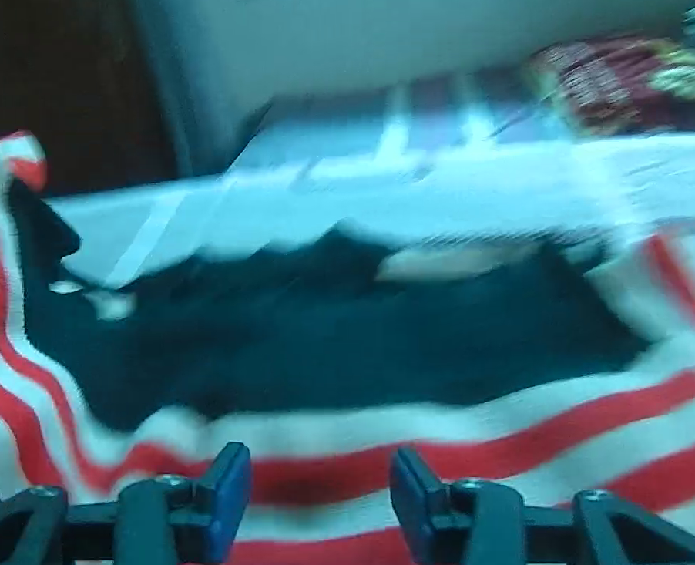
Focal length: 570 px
Input: How far is it from point 293,173 over to point 238,391?
A. 28.2 centimetres
B. 117.7 centimetres
C. 57.7 centimetres
Output: A
Input: how much further is point 1,30 than point 548,472 from the cam
A. 327.6 centimetres
B. 661.5 centimetres
C. 162.3 centimetres
Output: C
Input: Camera distance of point 238,391?
A. 47.9 centimetres
B. 12.5 centimetres
C. 24.5 centimetres
Output: C
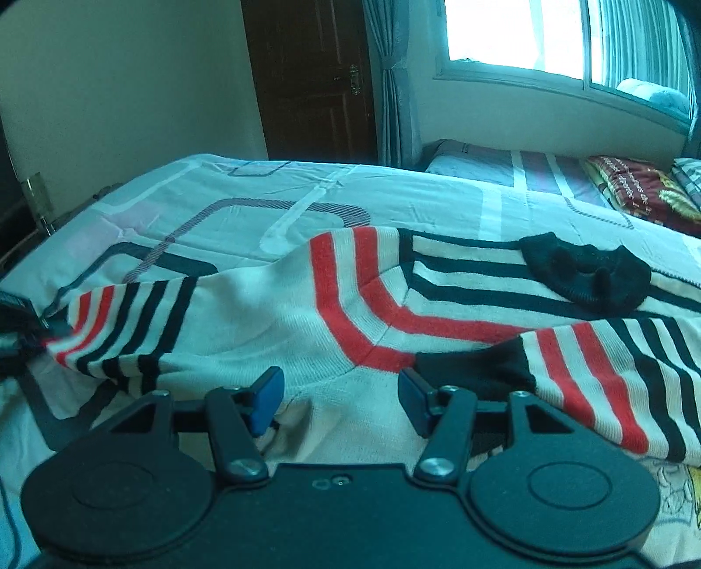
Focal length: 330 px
Input: How far is it from point 125,243 over to point 350,326?
A. 21.5 centimetres
B. 38.3 centimetres
Output: B
Input: how much further is point 245,135 than point 480,419 from the cam
A. 413.1 centimetres
B. 43.4 centimetres
C. 91.9 centimetres
D. 194.9 centimetres
Output: D
Input: Camera distance of point 489,49?
A. 134.0 centimetres
B. 221.8 centimetres
Output: A
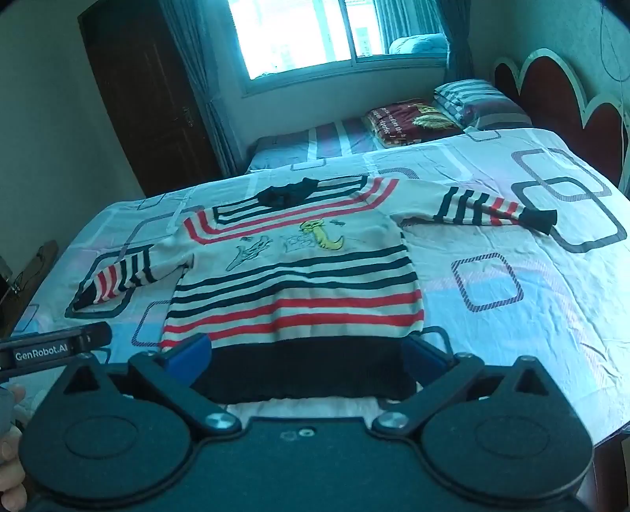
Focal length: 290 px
Input: How far is it from point 288,54 over to point 78,195?
A. 112.6 centimetres
B. 339.7 centimetres
C. 195.6 centimetres
D. 589.9 centimetres
Output: C
Input: how much further is point 197,152 than point 82,379 from the cam
A. 216.0 centimetres
B. 105.8 centimetres
Output: A
Input: Camera distance of point 288,54?
A. 446.1 centimetres
B. 289.6 centimetres
C. 188.1 centimetres
D. 687.0 centimetres
Output: C
